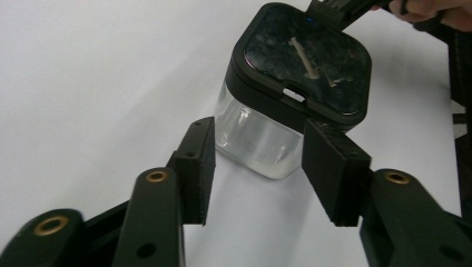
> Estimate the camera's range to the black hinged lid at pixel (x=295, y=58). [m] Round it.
Close to 0.13 m.
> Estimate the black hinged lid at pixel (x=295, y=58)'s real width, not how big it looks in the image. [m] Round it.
I'd put it at 0.07 m.
